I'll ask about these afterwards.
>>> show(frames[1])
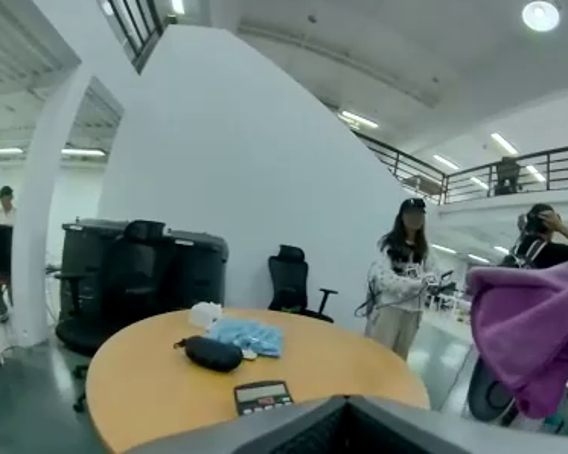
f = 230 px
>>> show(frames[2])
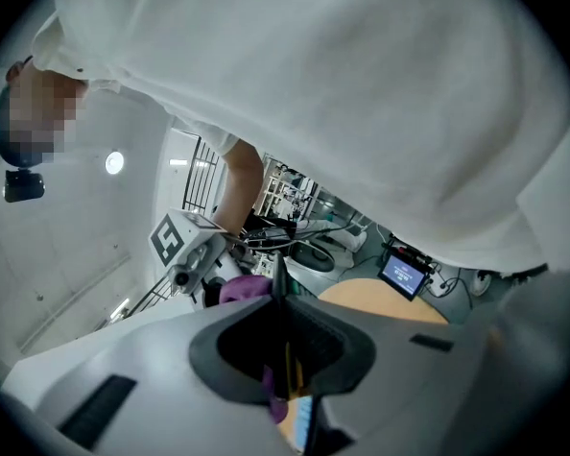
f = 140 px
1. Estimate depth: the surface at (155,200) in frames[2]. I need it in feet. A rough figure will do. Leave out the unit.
14
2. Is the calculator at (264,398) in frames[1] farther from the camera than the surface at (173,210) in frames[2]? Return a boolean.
True
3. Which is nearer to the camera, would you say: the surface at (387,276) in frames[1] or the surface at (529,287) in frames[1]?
surface at (529,287) in frames[1]
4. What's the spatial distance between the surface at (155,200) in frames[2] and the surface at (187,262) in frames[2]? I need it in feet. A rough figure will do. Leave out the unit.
21
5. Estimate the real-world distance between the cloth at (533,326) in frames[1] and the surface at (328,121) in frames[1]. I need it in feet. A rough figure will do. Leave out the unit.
10
